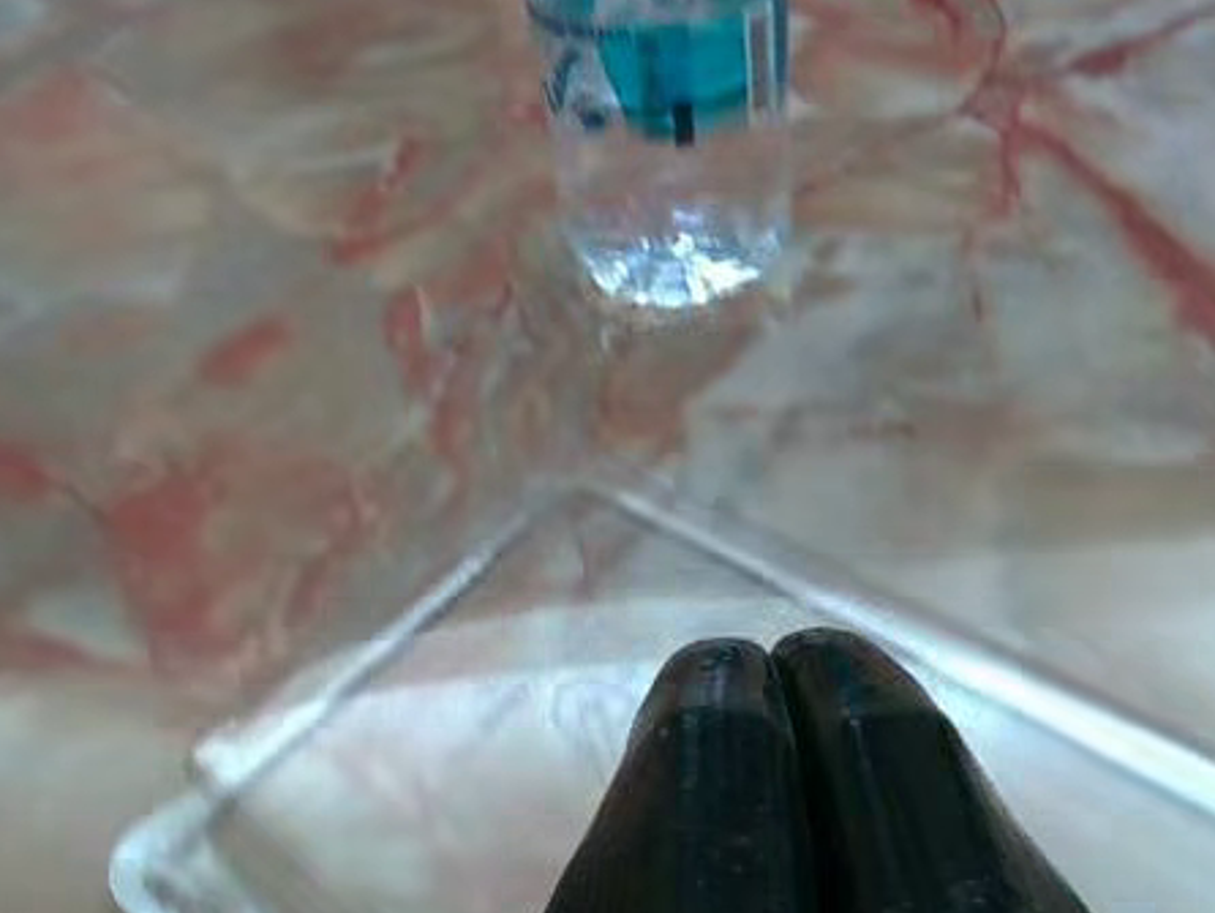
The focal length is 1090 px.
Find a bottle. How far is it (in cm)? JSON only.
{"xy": [660, 36], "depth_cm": 19.9}
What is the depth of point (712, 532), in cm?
20.0
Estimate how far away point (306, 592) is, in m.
0.20
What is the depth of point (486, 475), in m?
0.22
